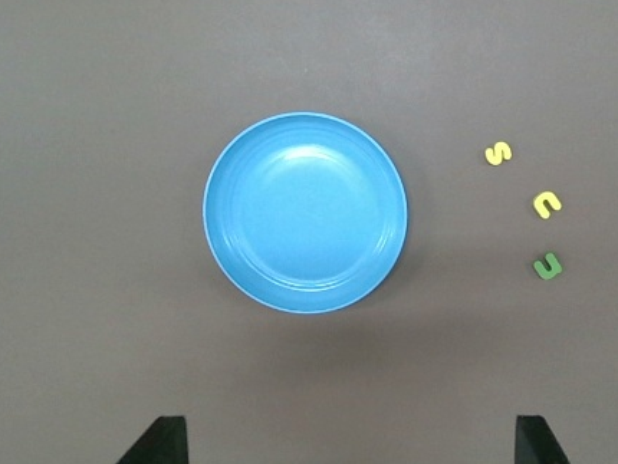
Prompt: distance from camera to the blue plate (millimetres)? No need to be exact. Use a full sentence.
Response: The distance from the camera to the blue plate comes out to 560 millimetres.

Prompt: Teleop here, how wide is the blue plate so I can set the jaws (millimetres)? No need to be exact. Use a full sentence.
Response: The blue plate is approximately 198 millimetres in width.

